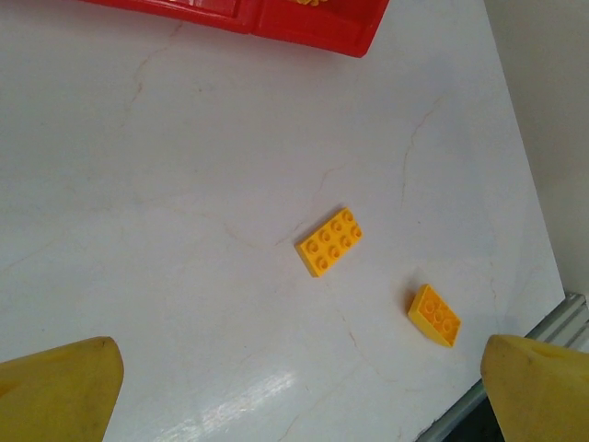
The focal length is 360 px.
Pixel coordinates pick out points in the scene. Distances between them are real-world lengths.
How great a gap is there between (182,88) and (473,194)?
1.217 ft

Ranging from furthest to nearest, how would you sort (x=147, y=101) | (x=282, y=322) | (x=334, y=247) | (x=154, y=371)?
(x=334, y=247) > (x=282, y=322) > (x=147, y=101) > (x=154, y=371)

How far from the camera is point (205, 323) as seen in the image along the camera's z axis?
248 mm

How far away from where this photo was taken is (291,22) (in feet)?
0.924

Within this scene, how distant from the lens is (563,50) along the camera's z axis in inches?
21.52

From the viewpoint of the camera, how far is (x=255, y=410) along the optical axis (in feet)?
0.846

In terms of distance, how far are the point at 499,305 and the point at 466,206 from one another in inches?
5.23

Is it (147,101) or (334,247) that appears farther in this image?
(334,247)

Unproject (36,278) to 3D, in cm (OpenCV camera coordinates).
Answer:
(-14.4, 3.2, 20.0)

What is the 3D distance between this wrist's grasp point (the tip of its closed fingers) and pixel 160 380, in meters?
0.172

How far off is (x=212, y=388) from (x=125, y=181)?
5.86 inches

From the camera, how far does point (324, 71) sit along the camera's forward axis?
0.346m

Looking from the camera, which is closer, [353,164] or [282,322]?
[282,322]

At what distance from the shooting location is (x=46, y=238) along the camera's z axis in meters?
0.205

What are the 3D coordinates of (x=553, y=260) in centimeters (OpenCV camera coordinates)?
(40.3, 6.2, 55.9)

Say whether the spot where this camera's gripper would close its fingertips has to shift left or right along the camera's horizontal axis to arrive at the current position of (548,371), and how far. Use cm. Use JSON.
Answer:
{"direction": "right", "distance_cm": 4.8}

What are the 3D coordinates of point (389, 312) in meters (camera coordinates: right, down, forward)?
(0.091, 0.088, 0.346)

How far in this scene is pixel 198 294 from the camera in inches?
9.78

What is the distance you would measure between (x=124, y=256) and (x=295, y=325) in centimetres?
13.8

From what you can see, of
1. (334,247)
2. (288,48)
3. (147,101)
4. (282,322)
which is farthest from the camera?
(288,48)

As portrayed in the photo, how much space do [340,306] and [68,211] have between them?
21.6cm

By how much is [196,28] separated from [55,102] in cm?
12.0

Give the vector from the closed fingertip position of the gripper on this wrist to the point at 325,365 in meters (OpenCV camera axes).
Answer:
(0.023, 0.084, 0.203)

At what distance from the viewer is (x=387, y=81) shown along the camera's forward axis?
15.64 inches

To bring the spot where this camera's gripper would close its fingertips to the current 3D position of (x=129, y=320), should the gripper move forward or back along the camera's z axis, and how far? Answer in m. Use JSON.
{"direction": "forward", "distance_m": 0.129}

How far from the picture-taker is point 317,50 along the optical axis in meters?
0.346

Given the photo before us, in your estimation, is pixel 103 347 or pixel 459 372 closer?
pixel 103 347
